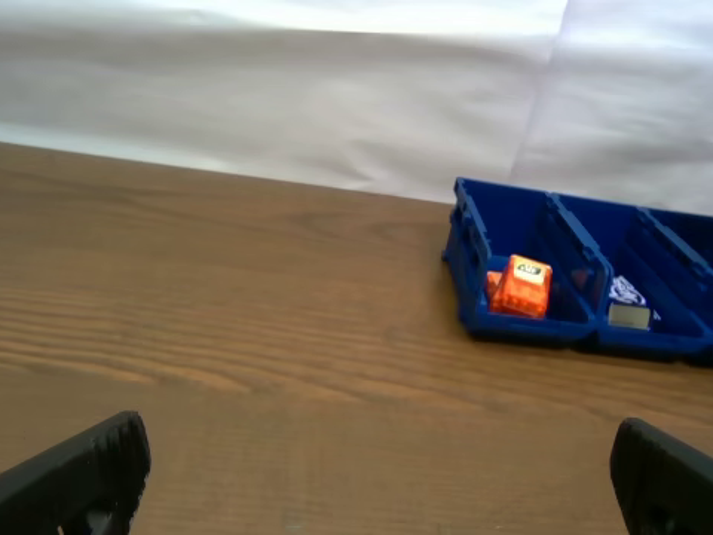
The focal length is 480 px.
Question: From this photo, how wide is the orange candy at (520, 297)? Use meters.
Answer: Roughly 0.039 meters

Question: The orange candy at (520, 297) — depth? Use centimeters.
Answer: Roughly 38.5 centimeters

